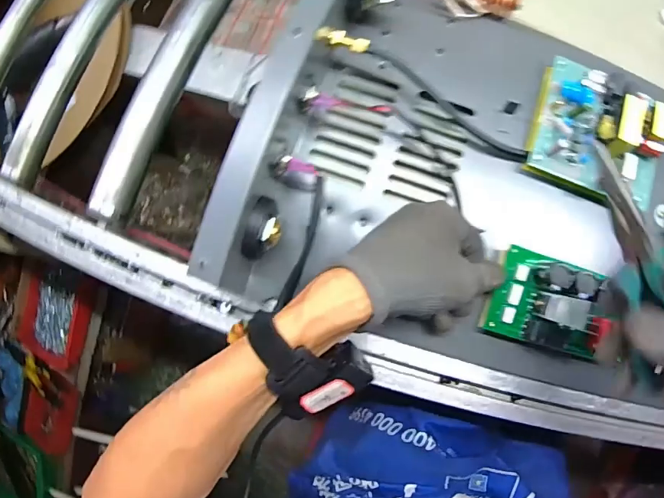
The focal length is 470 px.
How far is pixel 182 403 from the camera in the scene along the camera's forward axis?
11.01 inches

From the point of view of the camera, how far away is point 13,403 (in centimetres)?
71.2

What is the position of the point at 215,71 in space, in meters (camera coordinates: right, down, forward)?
(-0.188, -0.269, 0.680)

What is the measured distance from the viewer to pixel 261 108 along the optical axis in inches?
12.57

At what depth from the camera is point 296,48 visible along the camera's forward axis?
319mm

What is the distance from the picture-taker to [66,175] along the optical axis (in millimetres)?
1432

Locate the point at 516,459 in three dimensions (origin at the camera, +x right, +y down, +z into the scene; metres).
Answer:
(0.189, 0.230, 0.443)

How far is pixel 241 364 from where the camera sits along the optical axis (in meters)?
0.287

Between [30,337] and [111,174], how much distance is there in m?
0.508

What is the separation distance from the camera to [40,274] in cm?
74.4

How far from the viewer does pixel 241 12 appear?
2.925 ft

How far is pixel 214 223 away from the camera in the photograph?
31.9cm

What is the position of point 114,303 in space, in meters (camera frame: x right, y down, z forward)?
(-0.420, 0.104, 0.831)
